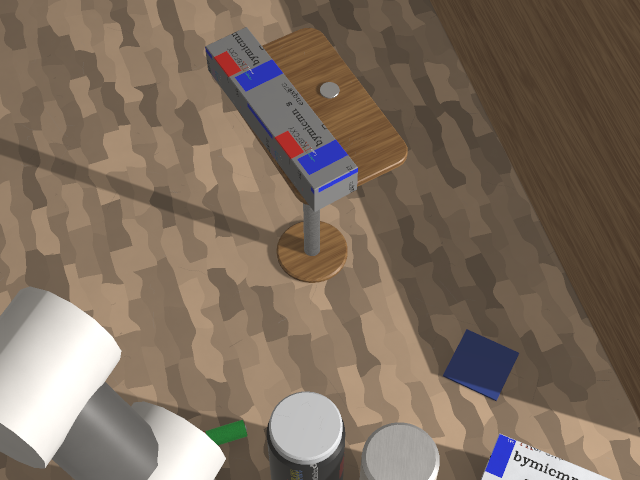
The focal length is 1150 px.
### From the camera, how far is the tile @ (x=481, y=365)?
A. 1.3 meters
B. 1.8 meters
A

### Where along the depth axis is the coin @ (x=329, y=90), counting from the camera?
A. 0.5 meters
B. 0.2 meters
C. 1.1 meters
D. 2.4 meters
C

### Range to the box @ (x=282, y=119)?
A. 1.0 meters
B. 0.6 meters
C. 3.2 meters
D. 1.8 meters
A

